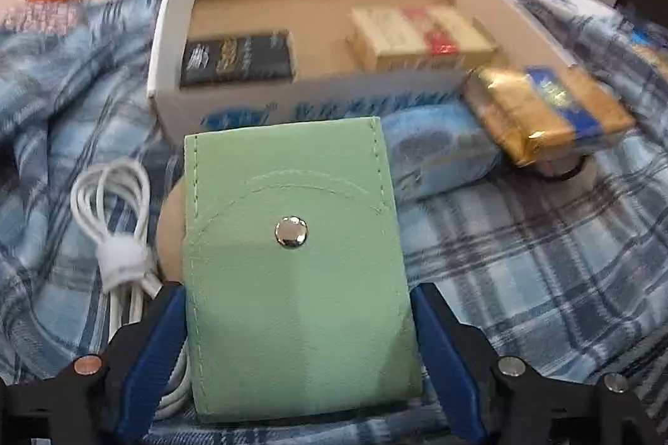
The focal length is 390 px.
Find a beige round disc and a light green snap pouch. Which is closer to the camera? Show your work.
Beige round disc: pixel (173, 228), depth ≈ 14.8 cm
Light green snap pouch: pixel (296, 272), depth ≈ 11.3 cm
Compare the depths: 11.3 < 14.8
Closer: light green snap pouch
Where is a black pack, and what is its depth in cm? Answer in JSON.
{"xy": [237, 58], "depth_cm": 20.7}
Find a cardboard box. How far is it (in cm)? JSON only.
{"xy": [237, 111], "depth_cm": 17.9}
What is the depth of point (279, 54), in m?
0.209
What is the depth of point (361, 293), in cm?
11.1
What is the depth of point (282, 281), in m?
0.112
